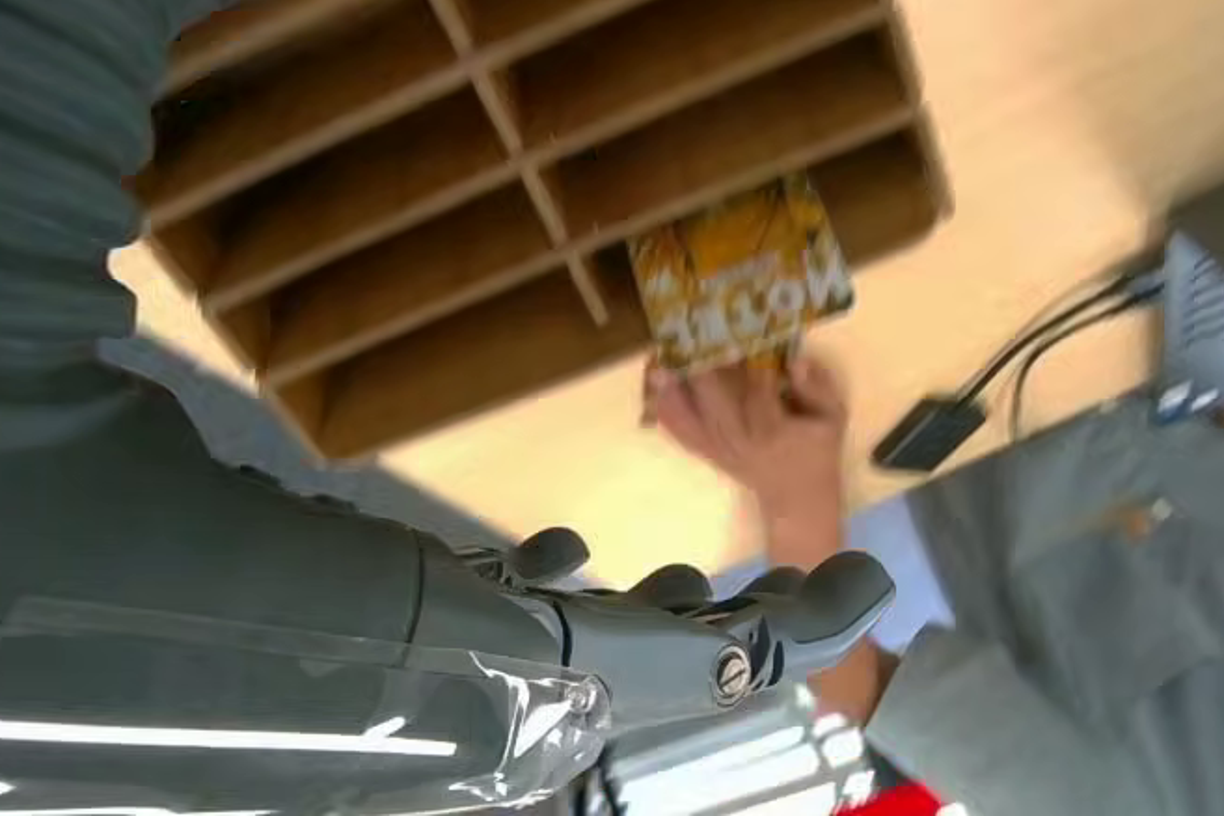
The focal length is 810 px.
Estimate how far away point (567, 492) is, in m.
0.528
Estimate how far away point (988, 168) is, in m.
0.397
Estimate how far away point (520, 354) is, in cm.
24.9
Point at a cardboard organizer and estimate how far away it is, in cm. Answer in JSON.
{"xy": [537, 146], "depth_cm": 21.1}
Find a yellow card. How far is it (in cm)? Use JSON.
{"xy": [742, 274], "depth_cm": 22.6}
